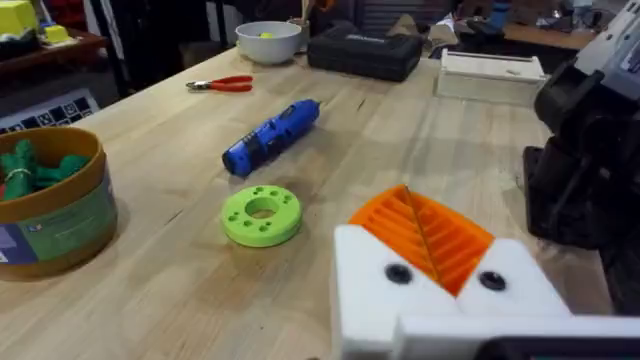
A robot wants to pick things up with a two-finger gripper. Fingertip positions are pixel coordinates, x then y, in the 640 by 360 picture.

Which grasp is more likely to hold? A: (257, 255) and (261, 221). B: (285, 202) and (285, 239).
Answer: A

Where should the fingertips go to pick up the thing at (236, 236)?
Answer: [[255, 261], [263, 216]]

